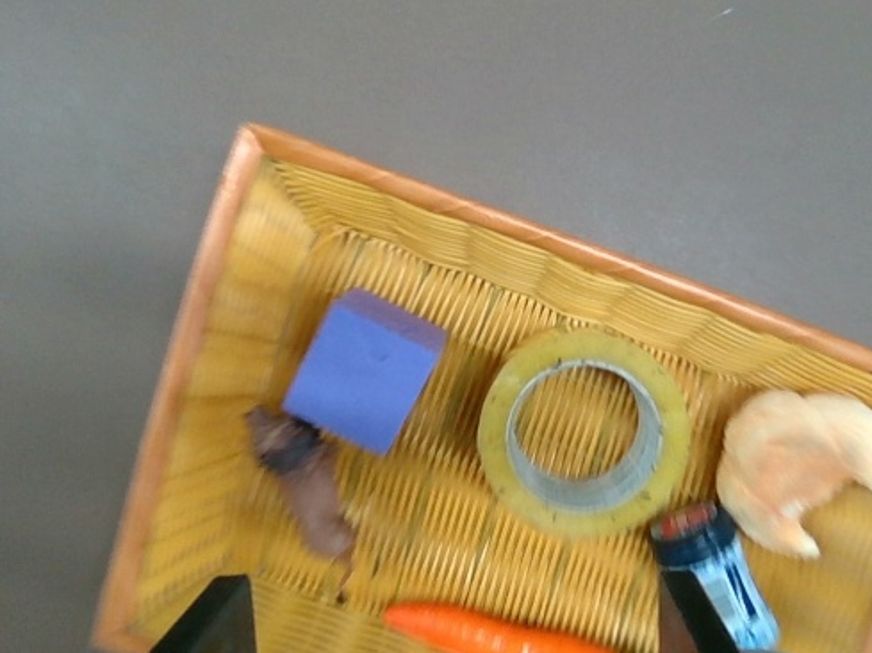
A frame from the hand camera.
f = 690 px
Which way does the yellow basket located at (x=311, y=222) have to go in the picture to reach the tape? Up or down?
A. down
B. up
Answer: A
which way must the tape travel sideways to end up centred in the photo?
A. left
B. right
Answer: A
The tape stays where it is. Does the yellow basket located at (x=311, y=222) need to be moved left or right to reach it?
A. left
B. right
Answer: B
